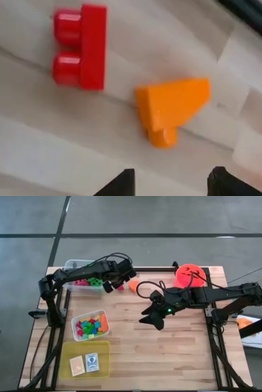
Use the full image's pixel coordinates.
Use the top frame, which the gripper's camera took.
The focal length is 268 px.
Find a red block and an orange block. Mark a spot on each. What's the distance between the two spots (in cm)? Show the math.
Red block: at (82, 47), depth ≈ 19.8 cm
Orange block: at (169, 108), depth ≈ 23.3 cm
Difference in the image plane ≈ 7.9 cm
Depth difference = 23.3 − 19.8 = 3.5 cm
Distance = √(difference in the image plane² + depth difference²) = √(7.9² + 3.5²) = 8.6 cm
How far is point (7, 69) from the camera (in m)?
0.209
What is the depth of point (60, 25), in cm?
19.7
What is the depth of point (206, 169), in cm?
29.9
